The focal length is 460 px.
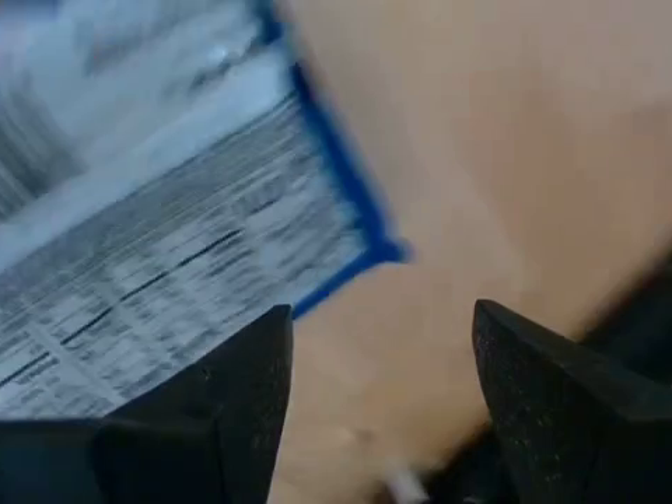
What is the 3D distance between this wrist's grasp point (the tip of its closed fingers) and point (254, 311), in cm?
3.8

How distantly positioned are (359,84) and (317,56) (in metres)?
0.017

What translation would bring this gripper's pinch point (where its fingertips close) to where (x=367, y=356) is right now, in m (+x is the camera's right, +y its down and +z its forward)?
(0.002, 0.026, 0.084)

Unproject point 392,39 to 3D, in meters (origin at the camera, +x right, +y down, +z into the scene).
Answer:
(0.019, -0.070, 0.148)

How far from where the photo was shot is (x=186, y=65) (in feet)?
0.308

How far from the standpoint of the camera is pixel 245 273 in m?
0.120

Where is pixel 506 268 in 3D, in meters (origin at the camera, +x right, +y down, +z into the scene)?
(0.077, 0.007, 0.204)

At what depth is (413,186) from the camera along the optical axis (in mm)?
171

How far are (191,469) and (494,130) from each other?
0.535 feet

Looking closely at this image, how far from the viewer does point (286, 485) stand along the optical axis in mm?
205

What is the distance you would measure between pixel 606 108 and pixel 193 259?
0.181 meters

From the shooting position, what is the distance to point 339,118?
0.496ft

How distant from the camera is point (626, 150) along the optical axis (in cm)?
20.4

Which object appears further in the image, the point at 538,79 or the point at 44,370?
the point at 538,79

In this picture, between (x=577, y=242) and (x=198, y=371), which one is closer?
(x=198, y=371)

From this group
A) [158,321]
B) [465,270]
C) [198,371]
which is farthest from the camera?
[465,270]

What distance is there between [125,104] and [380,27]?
0.088 metres

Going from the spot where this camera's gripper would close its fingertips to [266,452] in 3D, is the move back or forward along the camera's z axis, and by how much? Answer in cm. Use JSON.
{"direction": "back", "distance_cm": 2.7}

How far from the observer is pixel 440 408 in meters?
0.223

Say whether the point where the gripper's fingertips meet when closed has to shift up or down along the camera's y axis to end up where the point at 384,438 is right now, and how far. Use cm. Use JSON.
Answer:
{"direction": "down", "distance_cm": 7.1}

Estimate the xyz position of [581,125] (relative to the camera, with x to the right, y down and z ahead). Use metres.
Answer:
(0.104, -0.054, 0.189)

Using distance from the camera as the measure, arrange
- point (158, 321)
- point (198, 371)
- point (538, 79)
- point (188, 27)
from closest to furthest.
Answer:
point (198, 371) < point (188, 27) < point (158, 321) < point (538, 79)

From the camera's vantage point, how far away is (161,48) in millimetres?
91

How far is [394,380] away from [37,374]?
140 millimetres

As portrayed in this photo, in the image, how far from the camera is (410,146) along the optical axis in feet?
0.540

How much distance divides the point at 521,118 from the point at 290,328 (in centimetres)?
13.5

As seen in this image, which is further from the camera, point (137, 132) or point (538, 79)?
point (538, 79)
